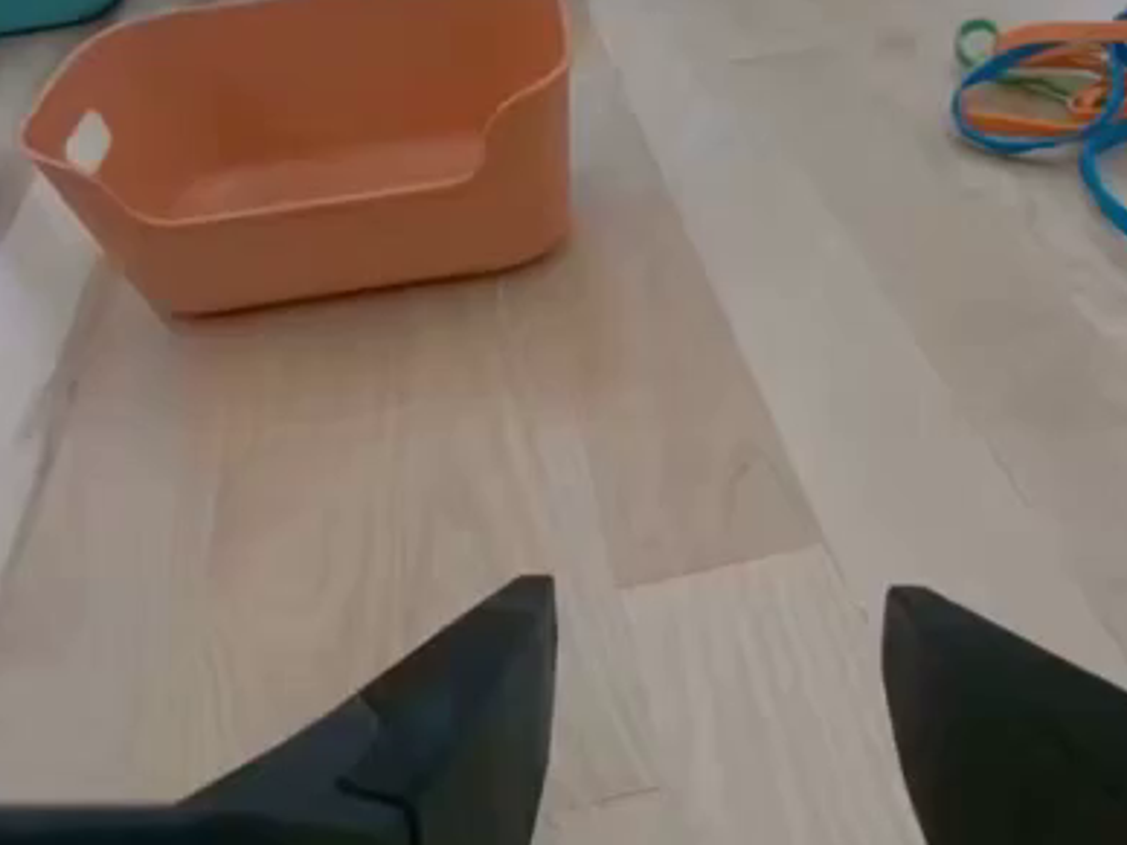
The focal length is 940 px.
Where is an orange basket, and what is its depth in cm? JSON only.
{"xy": [297, 146], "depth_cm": 33.9}
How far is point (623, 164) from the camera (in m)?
0.335
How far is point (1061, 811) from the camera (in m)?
0.072
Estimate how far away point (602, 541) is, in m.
0.215
